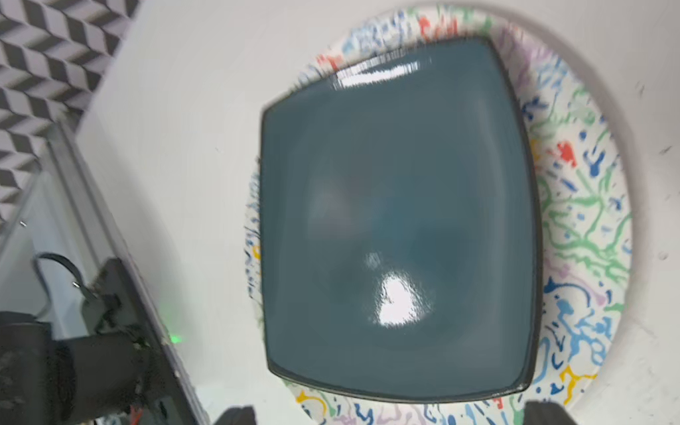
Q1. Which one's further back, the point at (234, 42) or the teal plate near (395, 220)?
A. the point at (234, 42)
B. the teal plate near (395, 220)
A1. A. the point at (234, 42)

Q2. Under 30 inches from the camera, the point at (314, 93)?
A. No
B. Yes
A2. B. Yes

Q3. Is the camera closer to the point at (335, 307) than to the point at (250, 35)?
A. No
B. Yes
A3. B. Yes

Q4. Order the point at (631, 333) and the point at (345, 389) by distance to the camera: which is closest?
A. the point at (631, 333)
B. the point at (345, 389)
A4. A. the point at (631, 333)

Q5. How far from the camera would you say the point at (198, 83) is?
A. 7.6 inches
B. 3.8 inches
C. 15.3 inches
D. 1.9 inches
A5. C. 15.3 inches

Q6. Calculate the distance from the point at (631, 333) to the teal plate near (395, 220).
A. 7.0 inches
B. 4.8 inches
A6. B. 4.8 inches

